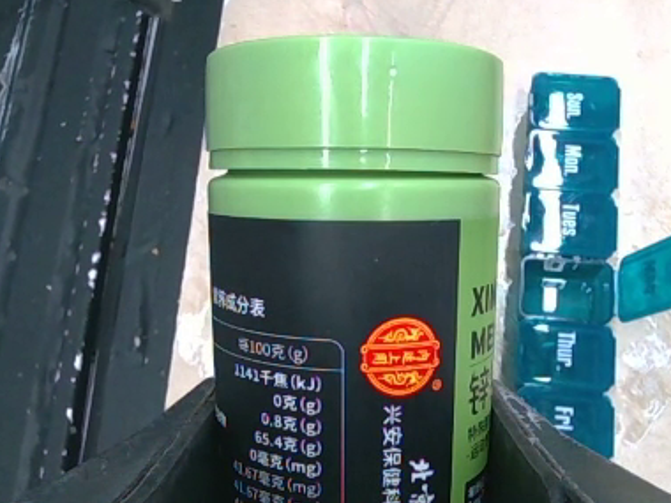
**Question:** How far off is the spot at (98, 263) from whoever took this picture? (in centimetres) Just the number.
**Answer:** 33.2

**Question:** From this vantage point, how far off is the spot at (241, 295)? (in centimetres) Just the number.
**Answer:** 10.6

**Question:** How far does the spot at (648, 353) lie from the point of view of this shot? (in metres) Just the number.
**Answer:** 0.295

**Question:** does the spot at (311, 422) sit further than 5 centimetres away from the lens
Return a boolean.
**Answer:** true

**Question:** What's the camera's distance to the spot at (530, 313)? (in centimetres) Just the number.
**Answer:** 28.7

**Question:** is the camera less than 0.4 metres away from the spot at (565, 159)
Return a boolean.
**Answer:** true

